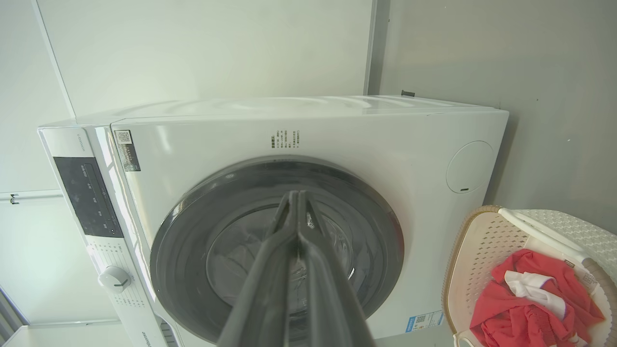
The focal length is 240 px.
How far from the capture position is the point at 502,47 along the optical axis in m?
0.471

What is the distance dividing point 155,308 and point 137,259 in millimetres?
144

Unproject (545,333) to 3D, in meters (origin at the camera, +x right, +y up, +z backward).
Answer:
(0.348, -0.208, -0.332)

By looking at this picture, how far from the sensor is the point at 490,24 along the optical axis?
490 millimetres

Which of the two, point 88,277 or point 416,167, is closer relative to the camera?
point 416,167

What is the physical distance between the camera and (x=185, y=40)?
80.1cm

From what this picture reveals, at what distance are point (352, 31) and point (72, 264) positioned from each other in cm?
153.9

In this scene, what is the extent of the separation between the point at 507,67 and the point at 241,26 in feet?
2.584

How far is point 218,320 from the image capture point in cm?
51.9

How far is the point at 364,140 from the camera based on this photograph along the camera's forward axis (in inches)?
16.55

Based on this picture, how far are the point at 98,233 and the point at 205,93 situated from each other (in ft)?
1.982

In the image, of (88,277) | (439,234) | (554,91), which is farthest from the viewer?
(88,277)

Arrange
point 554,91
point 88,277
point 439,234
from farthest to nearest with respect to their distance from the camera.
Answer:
point 88,277
point 439,234
point 554,91

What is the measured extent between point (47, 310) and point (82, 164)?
1.327 metres

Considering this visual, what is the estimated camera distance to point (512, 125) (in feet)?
1.523

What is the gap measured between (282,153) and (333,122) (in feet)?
0.330

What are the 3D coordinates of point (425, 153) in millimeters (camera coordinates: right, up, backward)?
(219, 72, -447)

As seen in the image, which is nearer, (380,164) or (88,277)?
(380,164)

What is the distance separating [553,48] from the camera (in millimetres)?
378

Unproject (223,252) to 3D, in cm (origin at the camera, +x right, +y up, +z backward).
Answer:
(-17.1, -12.0, -47.9)

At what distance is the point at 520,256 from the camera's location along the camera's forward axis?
432 millimetres

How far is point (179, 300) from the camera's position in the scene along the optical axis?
0.473 m

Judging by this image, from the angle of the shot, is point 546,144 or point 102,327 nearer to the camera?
point 546,144
